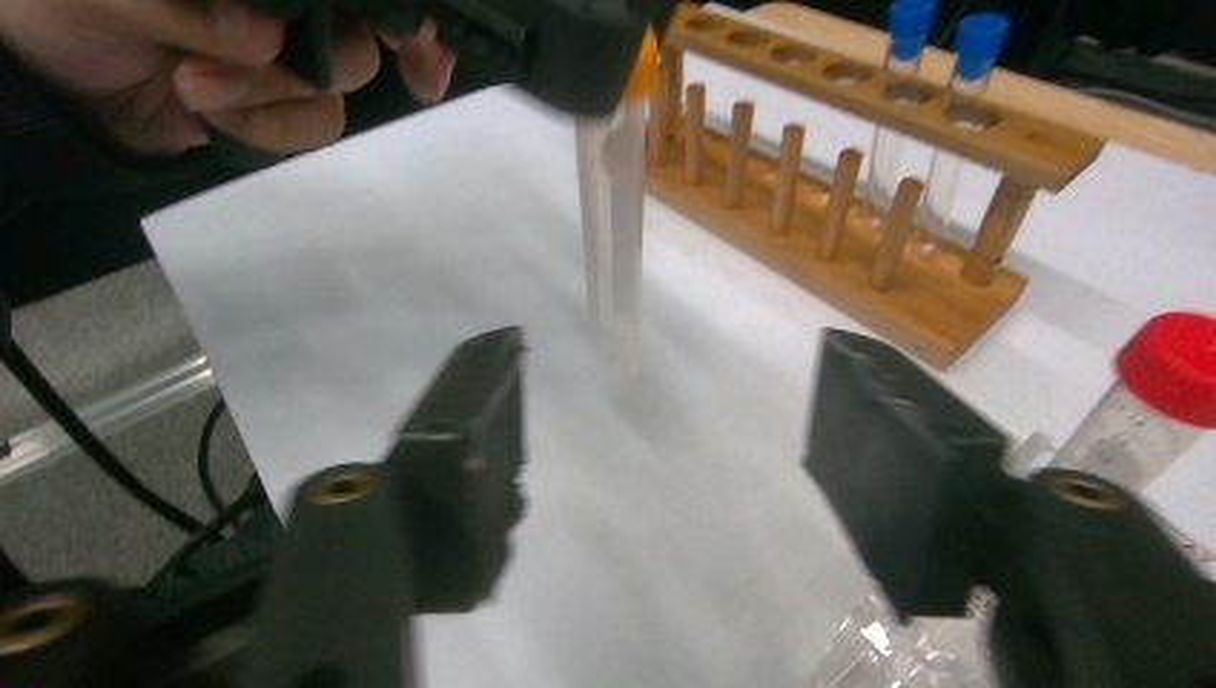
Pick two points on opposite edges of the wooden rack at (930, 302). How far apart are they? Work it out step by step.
Actual size ≈ 9.8 cm
Opposite edges: (816, 295), (885, 85)
Apparent size = √((885 - 816)² + (295 - 85)²) = 221 px
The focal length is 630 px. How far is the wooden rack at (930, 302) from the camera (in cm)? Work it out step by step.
Depth = focal length × actual size / apparent size = 630 × 9.8 / 221 = 27.9 cm
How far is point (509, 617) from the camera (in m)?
0.212
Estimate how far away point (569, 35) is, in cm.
11.4
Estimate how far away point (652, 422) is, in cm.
26.5
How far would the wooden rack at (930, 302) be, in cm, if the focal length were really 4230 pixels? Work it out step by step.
Depth = focal length × actual size / apparent size = 4230 × 9.8 / 221 = 187.6 cm
